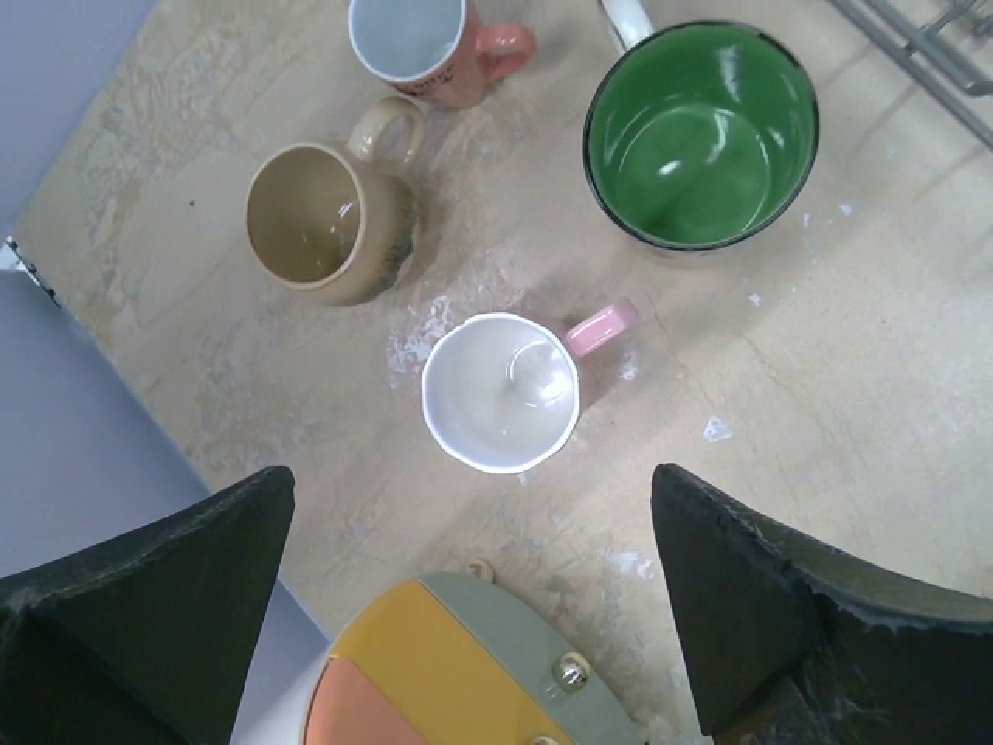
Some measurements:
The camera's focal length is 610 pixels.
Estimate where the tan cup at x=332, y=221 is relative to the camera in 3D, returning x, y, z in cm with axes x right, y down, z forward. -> (-11.8, -10.8, 41.4)
